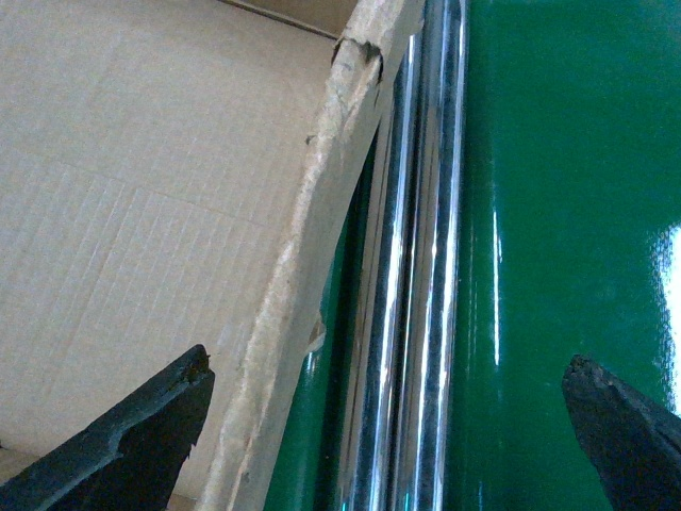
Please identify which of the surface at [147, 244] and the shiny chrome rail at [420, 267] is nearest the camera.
the surface at [147, 244]

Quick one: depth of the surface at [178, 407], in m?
0.083 meters

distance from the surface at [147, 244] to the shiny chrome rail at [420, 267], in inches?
6.7 inches

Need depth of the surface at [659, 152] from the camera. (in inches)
12.8 inches

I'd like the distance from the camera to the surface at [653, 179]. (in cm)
31.7 centimeters

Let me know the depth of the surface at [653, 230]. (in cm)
30.5 centimeters

